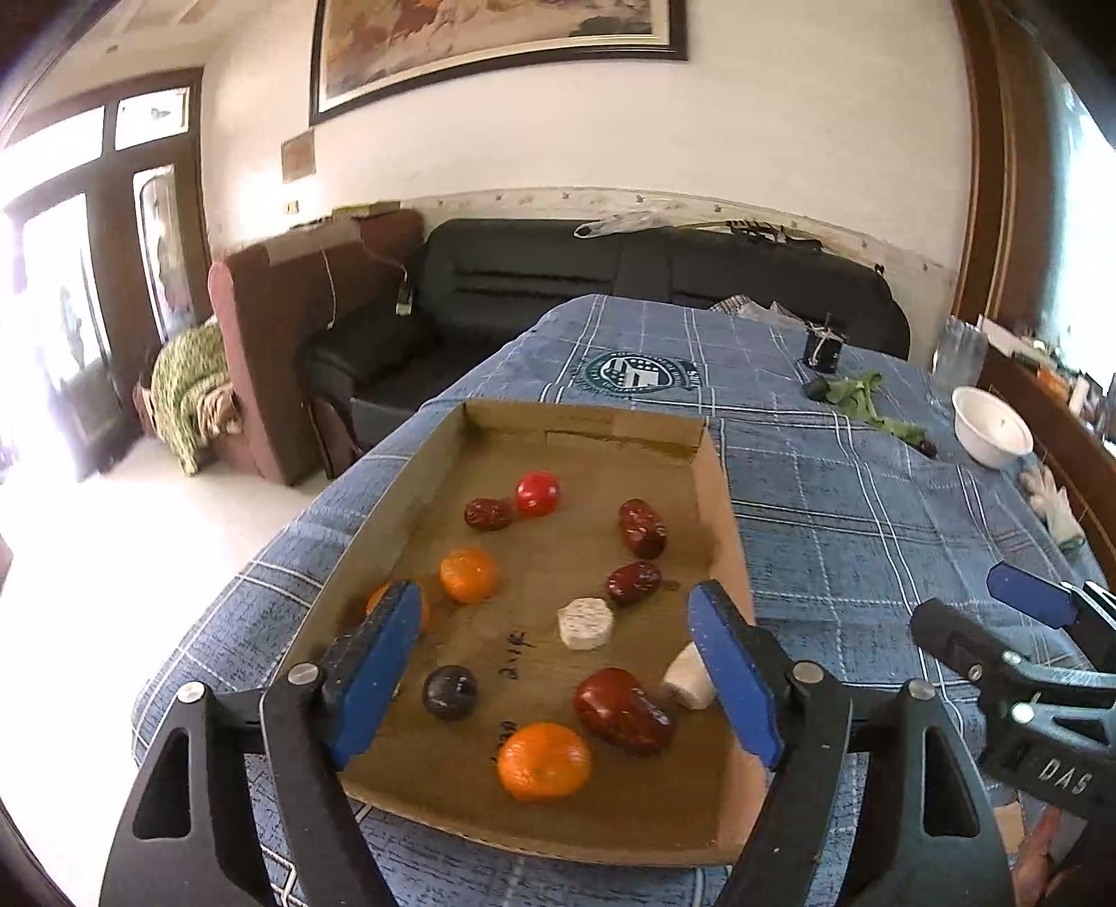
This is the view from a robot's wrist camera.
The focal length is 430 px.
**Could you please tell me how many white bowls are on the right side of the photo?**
One white bowl.

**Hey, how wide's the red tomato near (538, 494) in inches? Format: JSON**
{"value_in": 1.2}

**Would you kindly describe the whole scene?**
A shallow cardboard box holding orange fruits, wrinkled dark red fruits, a shiny red round item, a dark round item and pale cut pieces sits in front of black gripper jaws with blue pads. Around it is a living room with a black sofa, a framed picture on the wall and bright glass doors on the left. Some green leaves and a white bowl lie off to the right.

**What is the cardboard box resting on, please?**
It is resting on a surface covered with a blue cloth patterned with pale lines.

